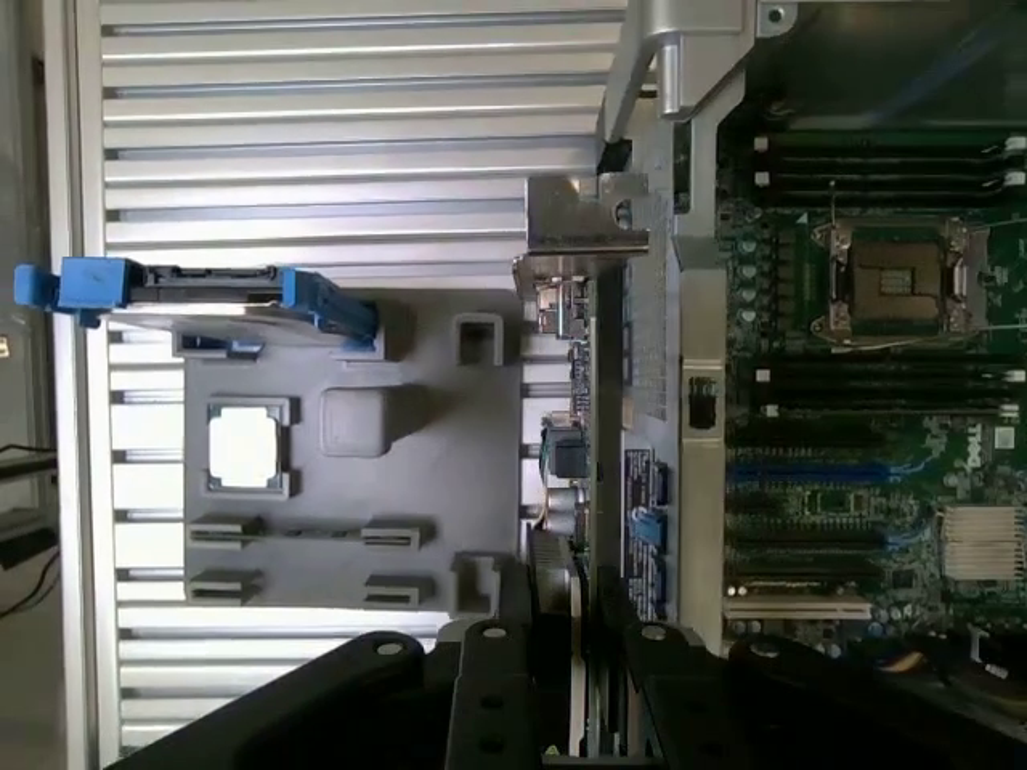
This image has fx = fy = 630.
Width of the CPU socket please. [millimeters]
87
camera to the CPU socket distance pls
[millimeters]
377
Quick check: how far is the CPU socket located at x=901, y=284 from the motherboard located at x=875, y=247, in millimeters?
27
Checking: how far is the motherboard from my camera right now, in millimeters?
377
